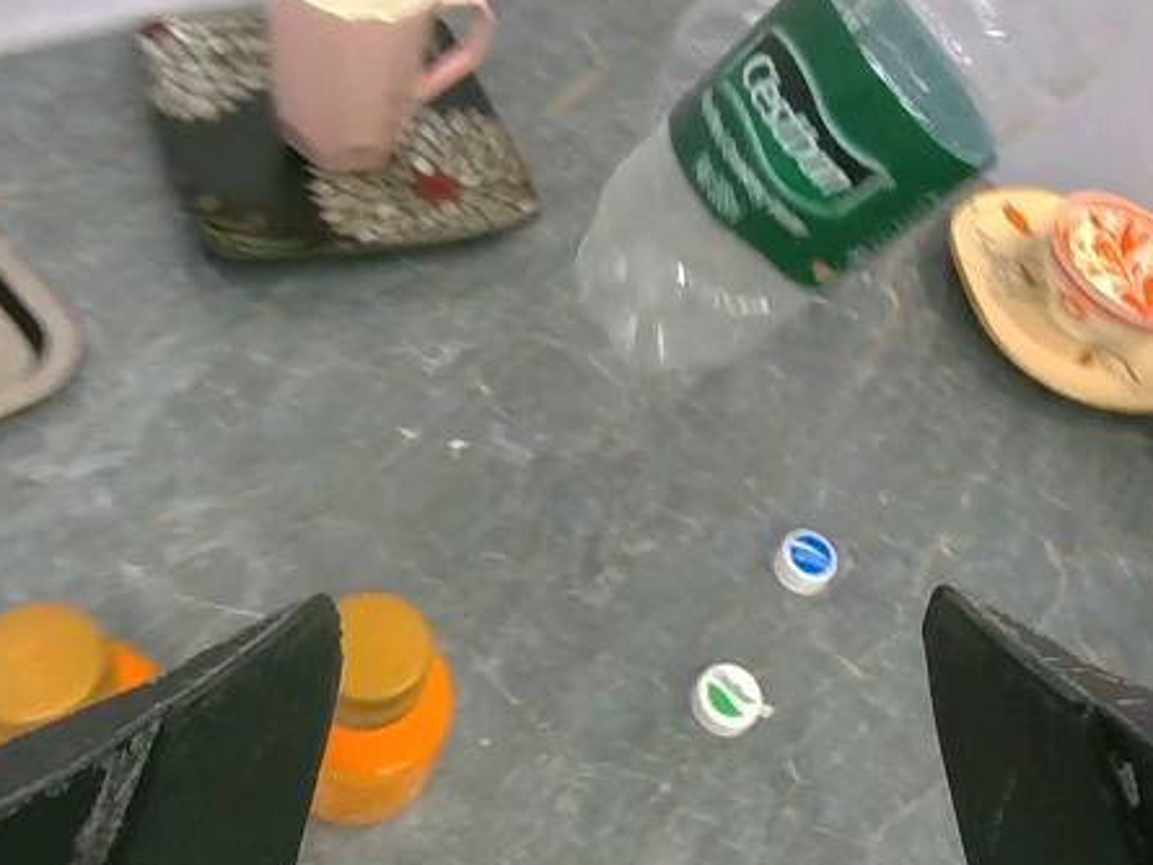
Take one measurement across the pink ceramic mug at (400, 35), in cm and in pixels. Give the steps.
Physical size ≈ 12.2 cm
Edge pixels: (271, 48), (493, 27)
Apparent size = √((493 − 271)² + (48 − 27)²) = 223 px
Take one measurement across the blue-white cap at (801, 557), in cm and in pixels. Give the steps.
Physical size ≈ 3.2 cm
Edge pixels: (783, 539), (827, 583)
Apparent size = √((827 − 783)² + (583 − 539)²) = 62 px
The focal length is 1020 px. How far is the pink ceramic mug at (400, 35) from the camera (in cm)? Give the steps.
Depth = focal length × physical size ÷ apparent size = 1020 × 12.2 ÷ 223 = 55.8 cm
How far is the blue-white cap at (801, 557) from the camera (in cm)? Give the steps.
Depth = focal length × physical size ÷ apparent size = 1020 × 3.2 ÷ 62 = 52.6 cm
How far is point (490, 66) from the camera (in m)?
0.689
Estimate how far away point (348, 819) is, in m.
0.402
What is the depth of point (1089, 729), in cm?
9.6
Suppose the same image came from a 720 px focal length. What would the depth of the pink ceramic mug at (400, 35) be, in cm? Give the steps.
Depth = focal length × physical size ÷ apparent size = 720 × 12.2 ÷ 223 = 39.4 cm
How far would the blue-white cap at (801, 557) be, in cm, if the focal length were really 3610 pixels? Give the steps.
Depth = focal length × physical size ÷ apparent size = 3610 × 3.2 ÷ 62 = 186.3 cm
